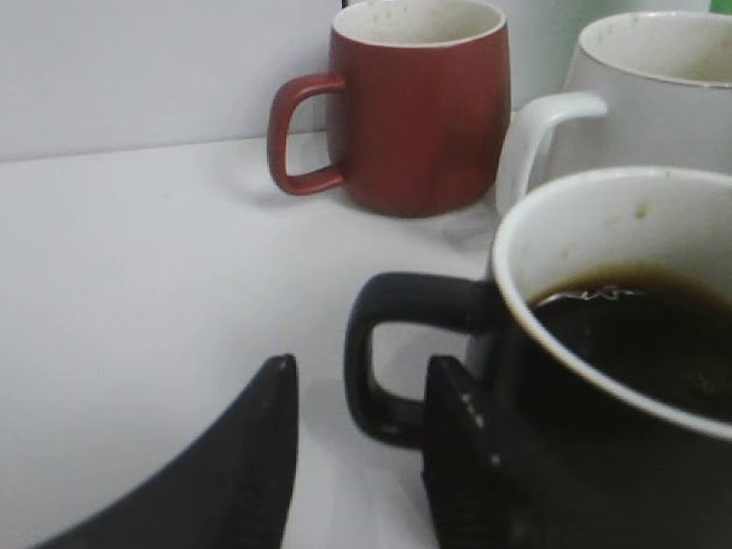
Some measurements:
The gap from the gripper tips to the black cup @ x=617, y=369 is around 7.0 cm.
